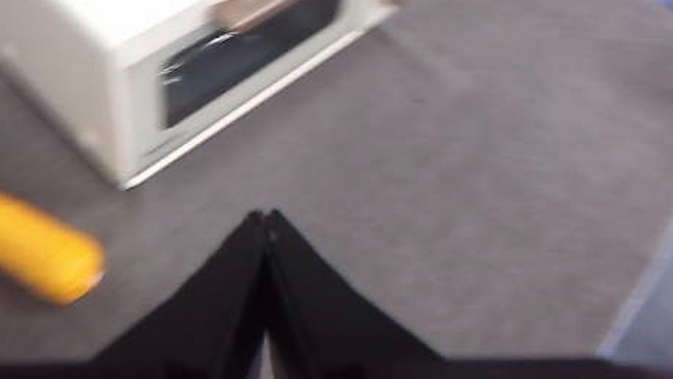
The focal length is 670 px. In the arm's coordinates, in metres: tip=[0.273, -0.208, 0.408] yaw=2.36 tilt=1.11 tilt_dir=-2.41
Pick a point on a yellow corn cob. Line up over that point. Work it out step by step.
Yellow corn cob: pixel (3, 229)
Going straight down, the gripper lands: below the picture
Gap right in the picture ≈ -0.164 m
Gap up in the picture ≈ 0.208 m
Picture right, in the arm's axes = (cos(yaw), sin(yaw)) = (cos(2.36), sin(2.36)) = (-0.710, 0.704)
Picture up, in the arm's axes = (-sin(yaw), cos(yaw)) = (-0.704, -0.710)
Move = gap right × picture right + gap up × picture up = -0.164 × (-0.710, 0.704) + 0.208 × (-0.704, -0.710) = (-0.030, -0.263) m
Target = tip + move = (0.273, -0.208) + (-0.030, -0.263) = (0.243, -0.471) m
Distance to move = √((-0.030)² + (-0.263)²) = 0.265 m
Lined up before the move (within 0.02 m)? 0.265 ≥ 0.02, so no
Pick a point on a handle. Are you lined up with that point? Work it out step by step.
Handle: pixel (241, 12)
Going straight down, the gripper lands: below the picture
Gap right in the picture ≈ 0.003 m
Gap up in the picture ≈ 0.290 m
Picture right, in the arm's axes = (cos(yaw), sin(yaw)) = (cos(2.36), sin(2.36)) = (-0.710, 0.704)
Picture up, in the arm's axes = (-sin(yaw), cos(yaw)) = (-0.704, -0.710)
Move = gap right × picture right + gap up × picture up = 0.003 × (-0.710, 0.704) + 0.290 × (-0.704, -0.710) = (-0.206, -0.204) m
Target = tip + move = (0.273, -0.208) + (-0.206, -0.204) = (0.067, -0.412) m
Distance to move = √((-0.206)² + (-0.204)²) = 0.290 m
Lined up (within 0.02 m)? 0.290 ≥ 0.02, so no
